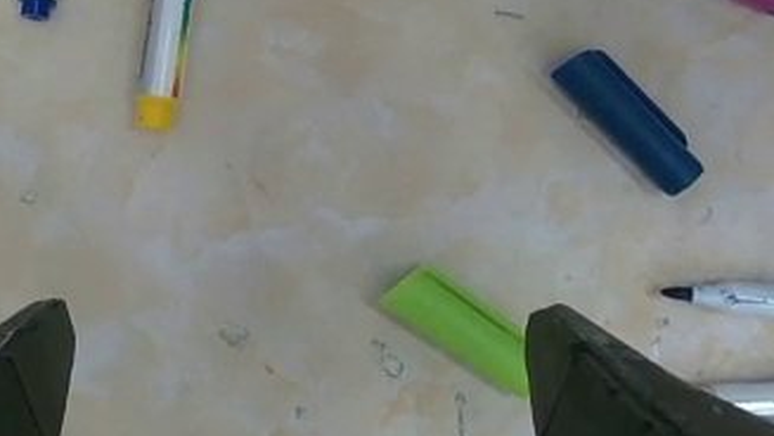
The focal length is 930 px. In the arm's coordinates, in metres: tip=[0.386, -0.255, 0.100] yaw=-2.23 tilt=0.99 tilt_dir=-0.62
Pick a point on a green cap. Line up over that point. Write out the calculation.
Green cap: pixel (429, 304)
Spot straight below the gripper: (326, 329)
Offset right in the image ~ 0.026 m
Offset up in the image ~ 0.006 m
Image right, in the arm's axes = (cos(yaw), sin(yaw)) = (cos(-2.23), sin(-2.23)) = (-0.612, -0.790)
Image up, in the arm's axes = (-sin(yaw), cos(yaw)) = (0.790, -0.612)
Move = offset right * image right + offset up * image up = 0.026 * (-0.612, -0.790) + 0.006 * (0.790, -0.612) = (-0.011, -0.024) m
New position = tip + move = (0.386, -0.255) + (-0.011, -0.024) = (0.375, -0.279) m
Length of the move = sqrt((-0.011)**2 + (-0.024)**2) = 0.026 m
Lined up already (within 0.02 m)? 0.026 >= 0.02, so no
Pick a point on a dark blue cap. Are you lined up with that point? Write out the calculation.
Dark blue cap: pixel (592, 79)
Spot straight below the gripper: (326, 329)
Offset right in the image ~ 0.065 m
Offset up in the image ~ 0.059 m
Image right, in the arm's axes = (cos(yaw), sin(yaw)) = (cos(-2.23), sin(-2.23)) = (-0.612, -0.790)
Image up, in the arm's axes = (-sin(yaw), cos(yaw)) = (0.790, -0.612)
Move = offset right * image right + offset up * image up = 0.065 * (-0.612, -0.790) + 0.059 * (0.790, -0.612) = (0.007, -0.087) m
New position = tip + move = (0.386, -0.255) + (0.007, -0.087) = (0.393, -0.342) m
Length of the move = sqrt(0.007**2 + (-0.087)**2) = 0.087 m
Lined up (within 0.02 m)? 0.087 >= 0.02, so no
